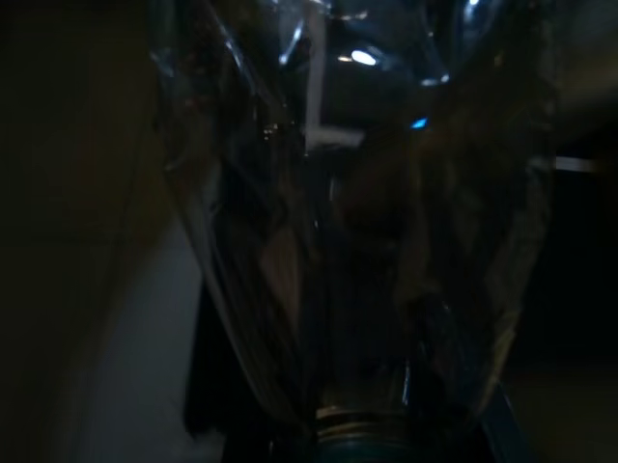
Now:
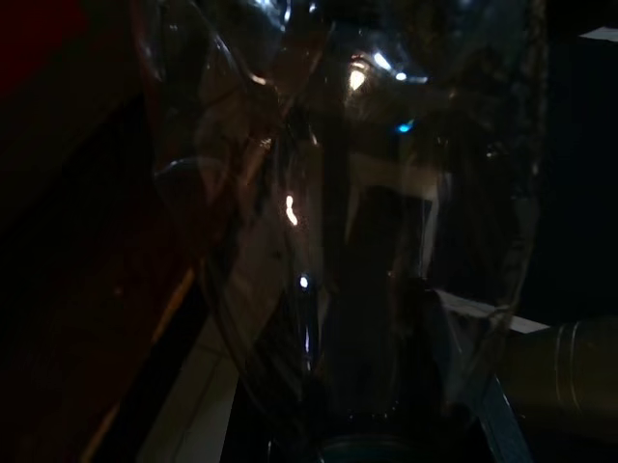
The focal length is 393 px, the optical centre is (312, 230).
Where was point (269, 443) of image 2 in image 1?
on the gripper
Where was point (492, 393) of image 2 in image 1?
on the gripper
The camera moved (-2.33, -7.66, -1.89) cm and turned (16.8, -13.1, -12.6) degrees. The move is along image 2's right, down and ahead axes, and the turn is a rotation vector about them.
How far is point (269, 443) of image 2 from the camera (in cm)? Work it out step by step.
Match in image 1: it moves with the camera, so can't triangulate
Depth by eye ~ 7.0 cm
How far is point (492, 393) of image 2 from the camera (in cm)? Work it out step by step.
Match in image 1: it moves with the camera, so can't triangulate
Depth by eye ~ 6.7 cm
